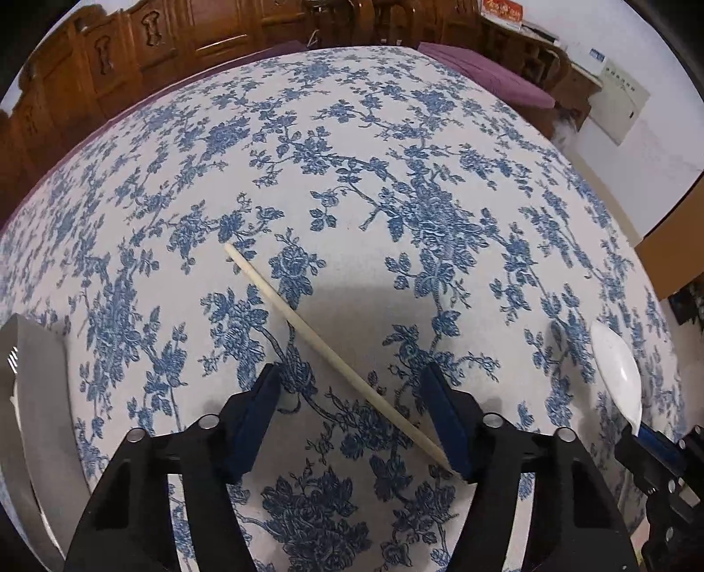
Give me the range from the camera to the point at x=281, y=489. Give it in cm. approximately 10.2cm
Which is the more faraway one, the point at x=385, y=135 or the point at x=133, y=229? the point at x=385, y=135
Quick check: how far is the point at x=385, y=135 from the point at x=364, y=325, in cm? approximately 17.0cm
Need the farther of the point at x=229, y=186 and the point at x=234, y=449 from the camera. the point at x=229, y=186
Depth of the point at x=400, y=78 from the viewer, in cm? approximately 26.7cm
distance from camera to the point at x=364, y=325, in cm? approximately 13.5cm
